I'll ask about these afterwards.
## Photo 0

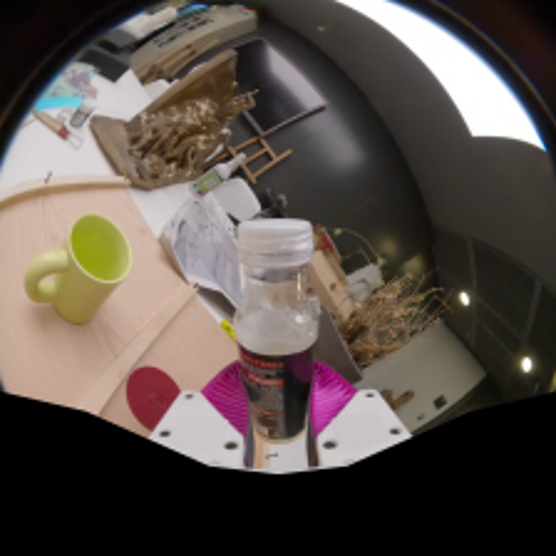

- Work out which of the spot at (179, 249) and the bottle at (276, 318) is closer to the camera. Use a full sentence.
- Of the spot at (179, 249) and the bottle at (276, 318), nearest the camera position is the bottle at (276, 318).
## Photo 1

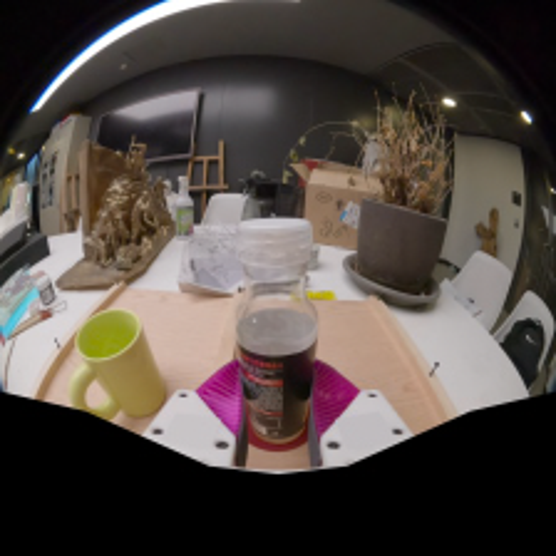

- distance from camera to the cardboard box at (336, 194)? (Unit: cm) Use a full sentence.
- The distance between the lens and the cardboard box at (336, 194) is 67.9 centimetres.
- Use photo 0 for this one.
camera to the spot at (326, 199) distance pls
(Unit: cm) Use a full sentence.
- The spot at (326, 199) lies at roughly 227.8 centimetres from the camera.
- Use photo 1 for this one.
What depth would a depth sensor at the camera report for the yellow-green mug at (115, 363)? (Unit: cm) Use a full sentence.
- The distance between the camera and the yellow-green mug at (115, 363) comes out to 12.5 centimetres.
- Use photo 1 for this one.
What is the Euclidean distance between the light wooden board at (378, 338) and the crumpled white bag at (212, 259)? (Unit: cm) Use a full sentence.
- As the crow flies, the light wooden board at (378, 338) to the crumpled white bag at (212, 259) is 42.5 centimetres.
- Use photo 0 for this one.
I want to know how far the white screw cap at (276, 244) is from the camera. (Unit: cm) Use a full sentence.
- The image puts the white screw cap at (276, 244) at a depth of 8.8 centimetres.
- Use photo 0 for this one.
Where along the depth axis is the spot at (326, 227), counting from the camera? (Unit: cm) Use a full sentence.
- Looking through the camera, the spot at (326, 227) is about 238.8 centimetres away.
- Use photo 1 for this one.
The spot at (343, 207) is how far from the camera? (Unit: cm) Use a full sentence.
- The spot at (343, 207) has a depth from the camera of 69.1 centimetres.
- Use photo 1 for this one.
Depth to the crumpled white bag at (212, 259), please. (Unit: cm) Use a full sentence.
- Along the camera's viewing axis, the crumpled white bag at (212, 259) is 53.7 centimetres out.
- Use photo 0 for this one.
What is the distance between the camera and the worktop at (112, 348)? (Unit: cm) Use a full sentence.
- The worktop at (112, 348) sits 18.4 centimetres from the camera.
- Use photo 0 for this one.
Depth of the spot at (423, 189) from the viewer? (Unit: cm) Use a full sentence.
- The range from the camera to the spot at (423, 189) is 214.1 centimetres.
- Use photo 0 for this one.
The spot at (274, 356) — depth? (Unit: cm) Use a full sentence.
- The distance between the lens and the spot at (274, 356) is 9.9 centimetres.
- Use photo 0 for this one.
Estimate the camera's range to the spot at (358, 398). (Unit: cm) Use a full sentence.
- The scene depth at the spot at (358, 398) is 9.0 centimetres.
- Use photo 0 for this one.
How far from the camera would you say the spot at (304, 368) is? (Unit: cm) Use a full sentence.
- In camera coordinates, the spot at (304, 368) has a depth of 10.8 centimetres.
